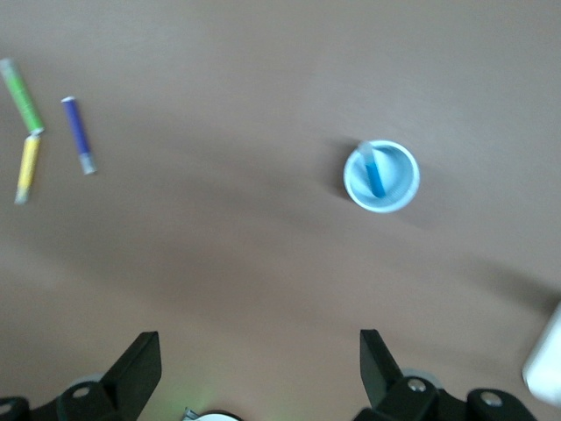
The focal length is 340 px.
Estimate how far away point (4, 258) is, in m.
0.684
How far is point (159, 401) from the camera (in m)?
0.686
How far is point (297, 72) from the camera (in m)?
0.510
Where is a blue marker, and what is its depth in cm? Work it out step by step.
Pixel: (71, 107)
Edge pixels: (67, 97), (91, 173)
Apparent size = √((91 - 67)² + (173 - 97)²) = 80 px
Real size ≈ 13.4 cm
Distance from the camera = focal length · real size / apparent size = 340 · 13.4 / 80 = 57.0 cm
